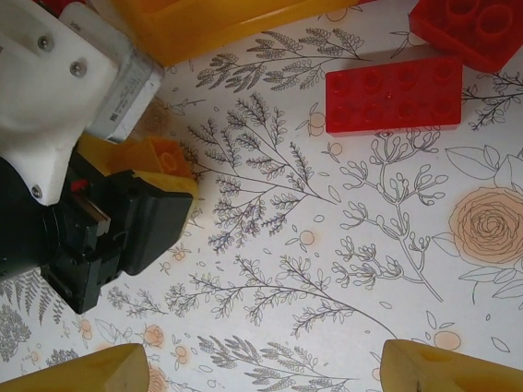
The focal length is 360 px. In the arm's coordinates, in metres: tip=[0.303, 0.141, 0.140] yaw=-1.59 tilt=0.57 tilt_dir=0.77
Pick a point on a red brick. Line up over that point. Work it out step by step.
Red brick: at (393, 89)
Going straight down, the gripper lands at: (353, 271)
Error right in the image ≈ 0.024 m
Error up in the image ≈ 0.094 m
Image right, in the arm's axes = (cos(yaw), sin(yaw)) = (cos(-1.59), sin(-1.59)) = (-0.019, -1.000)
Image up, in the arm's axes = (-sin(yaw), cos(yaw)) = (1.000, -0.019)
Move = error right × image right + error up × image up = 0.024 × (-0.019, -1.000) + 0.094 × (1.000, -0.019) = (0.094, -0.026) m
Goal = tip + move = (0.303, 0.141) + (0.094, -0.026) = (0.397, 0.115) m
Length of the move = √(0.094² + (-0.026)²) = 0.098 m
Lined up already (within 0.02 m)? 0.098 ≥ 0.02, so no
